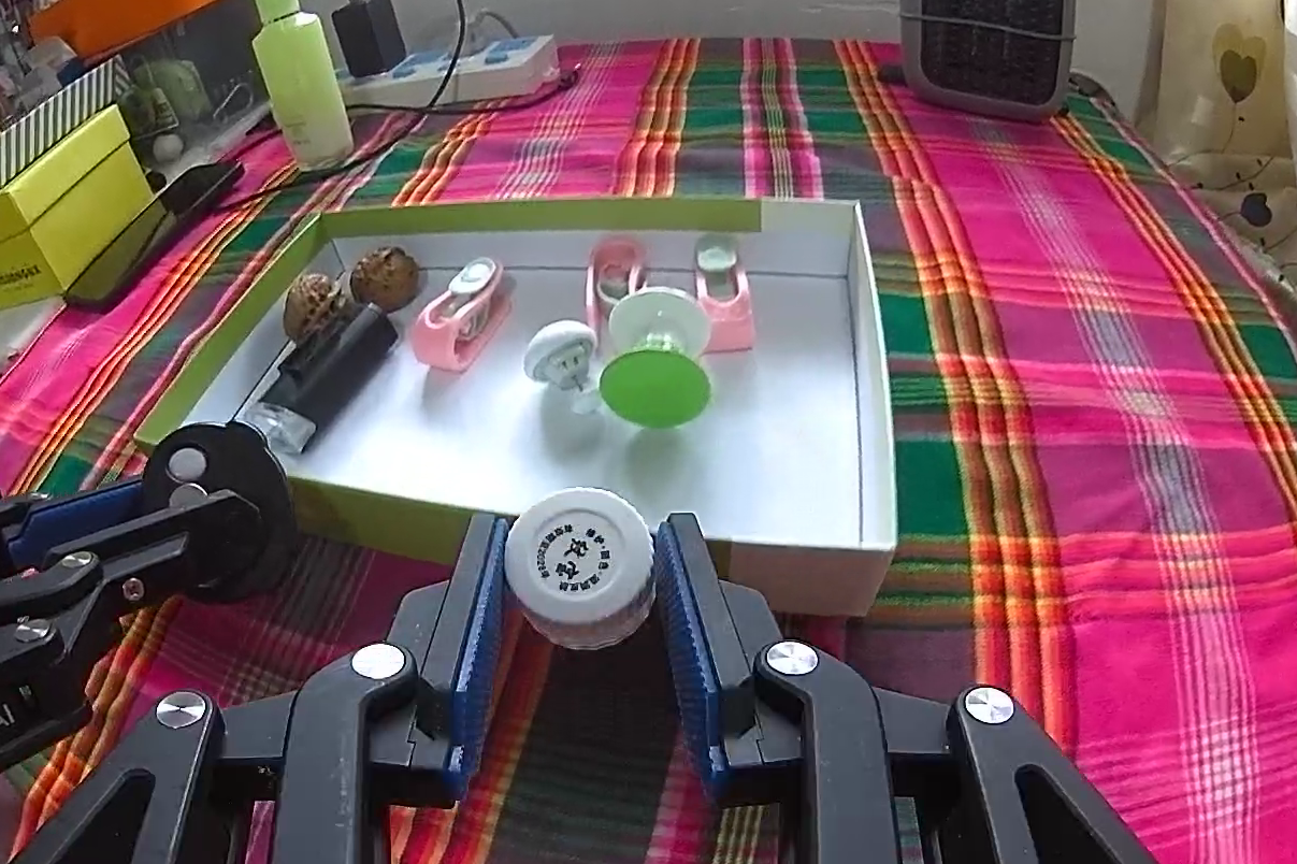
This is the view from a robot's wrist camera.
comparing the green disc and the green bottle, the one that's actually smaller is the green disc.
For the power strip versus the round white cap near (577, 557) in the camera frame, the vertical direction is up.
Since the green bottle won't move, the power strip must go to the left in the image to meet it.
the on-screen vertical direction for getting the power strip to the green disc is down
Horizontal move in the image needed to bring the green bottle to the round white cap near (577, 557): right.
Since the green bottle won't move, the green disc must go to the left in the image to meet it.
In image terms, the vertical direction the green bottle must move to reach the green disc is down.
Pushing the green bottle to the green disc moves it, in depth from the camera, closer
